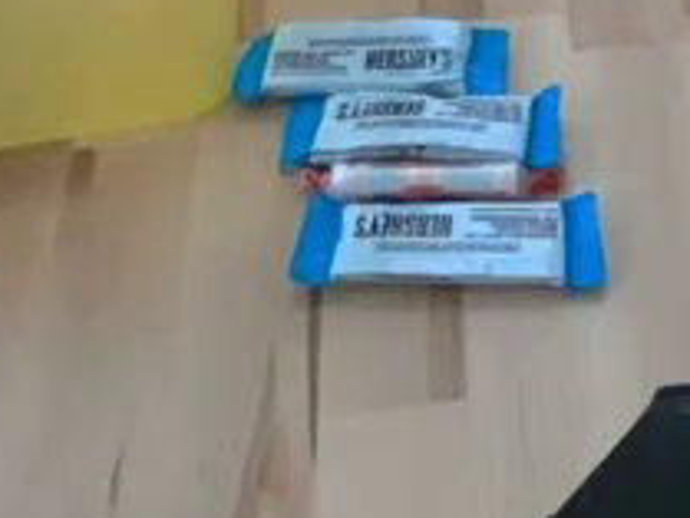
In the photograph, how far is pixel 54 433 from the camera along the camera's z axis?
338 millimetres

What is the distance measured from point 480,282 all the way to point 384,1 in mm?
138

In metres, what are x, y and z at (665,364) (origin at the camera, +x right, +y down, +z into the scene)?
(0.094, 0.031, 0.304)

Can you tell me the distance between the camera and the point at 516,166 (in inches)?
13.54

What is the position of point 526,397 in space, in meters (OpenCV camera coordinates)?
(0.053, 0.040, 0.309)

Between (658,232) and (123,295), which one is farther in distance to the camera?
(123,295)

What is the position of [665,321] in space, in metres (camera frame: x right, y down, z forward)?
(0.096, 0.019, 0.311)

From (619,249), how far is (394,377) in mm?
80

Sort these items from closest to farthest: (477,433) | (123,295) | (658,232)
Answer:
(477,433) < (658,232) < (123,295)

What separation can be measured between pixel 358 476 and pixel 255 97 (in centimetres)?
14.6

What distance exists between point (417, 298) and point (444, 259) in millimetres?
15

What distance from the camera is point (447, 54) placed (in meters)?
0.375

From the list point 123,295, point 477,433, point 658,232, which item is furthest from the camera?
point 123,295

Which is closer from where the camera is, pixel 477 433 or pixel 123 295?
pixel 477 433

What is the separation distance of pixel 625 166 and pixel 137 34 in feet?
0.536

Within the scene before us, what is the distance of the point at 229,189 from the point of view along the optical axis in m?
0.376

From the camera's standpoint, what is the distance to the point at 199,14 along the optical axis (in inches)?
14.57

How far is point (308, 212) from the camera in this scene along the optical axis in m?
0.354

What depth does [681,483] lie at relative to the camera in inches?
3.06

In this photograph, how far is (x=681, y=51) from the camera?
369mm

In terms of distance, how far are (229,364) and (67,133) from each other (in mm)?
115

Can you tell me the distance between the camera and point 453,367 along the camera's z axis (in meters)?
0.320
